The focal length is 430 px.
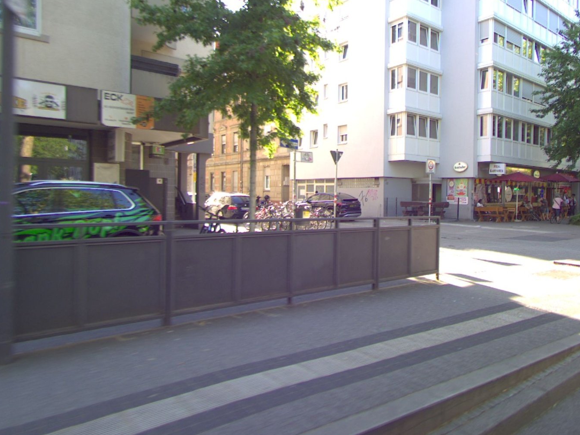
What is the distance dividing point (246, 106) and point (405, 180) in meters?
17.3

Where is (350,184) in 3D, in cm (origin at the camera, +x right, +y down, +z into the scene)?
(398, -209, 2782)

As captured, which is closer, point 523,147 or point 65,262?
point 65,262

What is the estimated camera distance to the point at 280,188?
34.4 m

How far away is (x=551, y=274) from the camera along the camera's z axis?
25.3ft

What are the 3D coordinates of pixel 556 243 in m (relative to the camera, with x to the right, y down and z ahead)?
(8.49, 0.82, 13.17)

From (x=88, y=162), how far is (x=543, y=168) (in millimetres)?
30375

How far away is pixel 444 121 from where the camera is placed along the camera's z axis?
25939 mm

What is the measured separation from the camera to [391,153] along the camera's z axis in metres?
25.2

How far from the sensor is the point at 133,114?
1078cm

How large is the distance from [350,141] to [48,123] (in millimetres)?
19172

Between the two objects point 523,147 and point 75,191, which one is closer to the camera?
point 75,191

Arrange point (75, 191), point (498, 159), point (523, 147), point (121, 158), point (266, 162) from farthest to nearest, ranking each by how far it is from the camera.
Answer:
point (266, 162) > point (523, 147) > point (498, 159) > point (121, 158) > point (75, 191)

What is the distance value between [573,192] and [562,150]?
39.4 ft

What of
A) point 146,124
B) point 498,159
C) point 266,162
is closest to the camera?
point 146,124

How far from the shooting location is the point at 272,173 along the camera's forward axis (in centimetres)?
3530

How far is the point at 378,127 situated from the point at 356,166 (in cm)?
287

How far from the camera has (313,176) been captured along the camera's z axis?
3059cm

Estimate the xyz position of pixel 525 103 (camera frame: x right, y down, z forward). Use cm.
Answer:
(1506, -698, 2622)

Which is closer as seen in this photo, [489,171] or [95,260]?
[95,260]

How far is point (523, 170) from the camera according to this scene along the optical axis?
81.3 ft

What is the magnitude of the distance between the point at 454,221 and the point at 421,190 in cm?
455

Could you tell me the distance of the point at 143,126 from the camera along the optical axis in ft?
35.8
